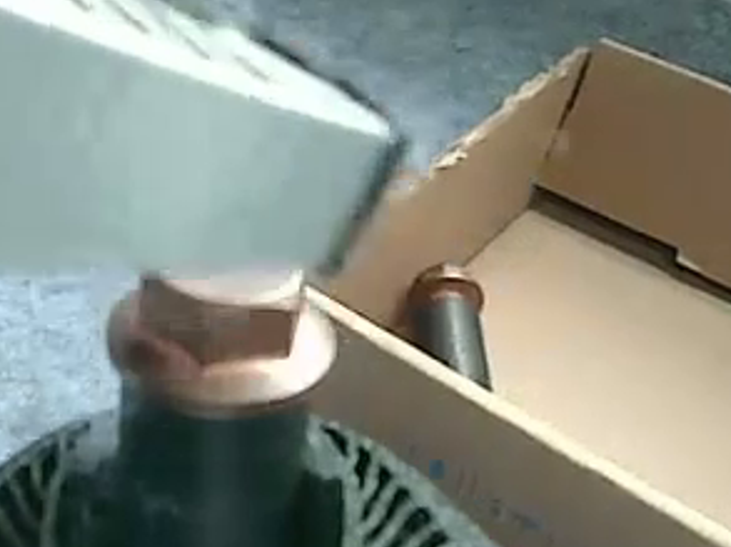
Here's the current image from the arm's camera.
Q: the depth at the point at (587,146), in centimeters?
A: 34.9
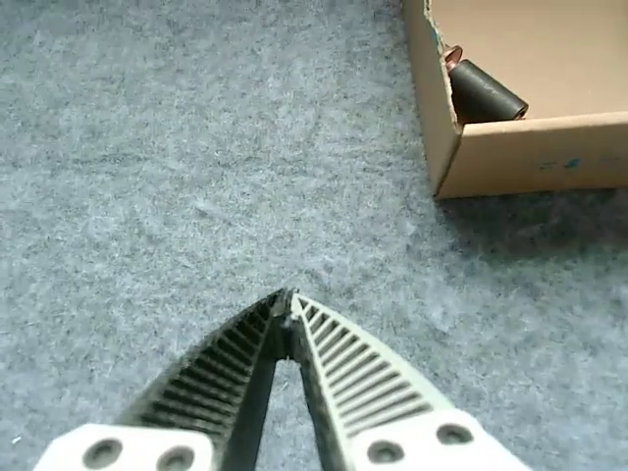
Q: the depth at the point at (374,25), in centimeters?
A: 22.7
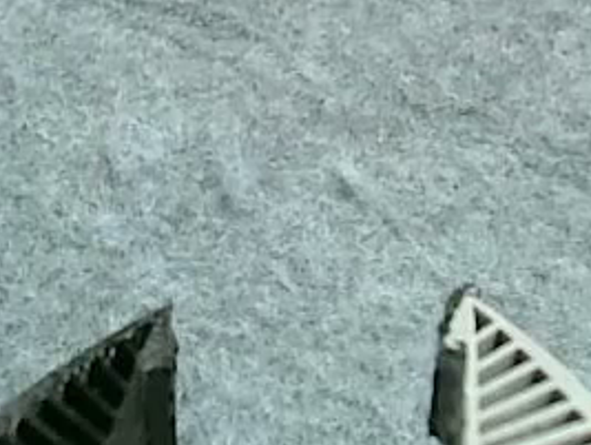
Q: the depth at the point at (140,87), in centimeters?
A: 22.0
